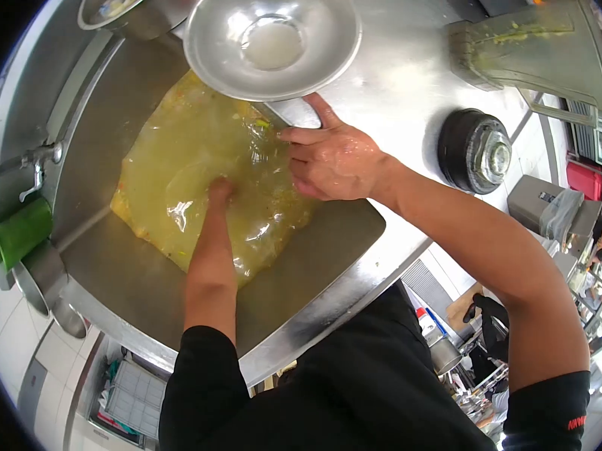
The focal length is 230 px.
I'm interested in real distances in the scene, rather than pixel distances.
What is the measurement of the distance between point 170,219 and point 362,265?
513 millimetres

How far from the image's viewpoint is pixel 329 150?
25.6 centimetres

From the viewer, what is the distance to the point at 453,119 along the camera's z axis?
0.872ft

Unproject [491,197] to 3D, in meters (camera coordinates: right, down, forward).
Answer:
(1.487, -0.223, 1.350)

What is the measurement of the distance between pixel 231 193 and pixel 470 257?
1.694 ft

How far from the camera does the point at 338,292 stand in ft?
1.257

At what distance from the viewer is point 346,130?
0.251 meters

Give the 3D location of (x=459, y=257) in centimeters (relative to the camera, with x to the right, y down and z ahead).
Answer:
(16.0, 3.3, 19.3)

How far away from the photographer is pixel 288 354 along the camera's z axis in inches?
17.49

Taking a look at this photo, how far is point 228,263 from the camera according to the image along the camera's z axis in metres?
0.388

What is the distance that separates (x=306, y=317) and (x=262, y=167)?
1.181ft

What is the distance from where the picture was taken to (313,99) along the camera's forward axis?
24.5cm

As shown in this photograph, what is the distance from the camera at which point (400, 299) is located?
54.3 cm

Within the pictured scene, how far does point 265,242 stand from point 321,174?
386 mm

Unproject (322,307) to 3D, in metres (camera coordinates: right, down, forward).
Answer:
(0.037, 0.147, 0.393)

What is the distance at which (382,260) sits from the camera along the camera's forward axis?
36.6 centimetres
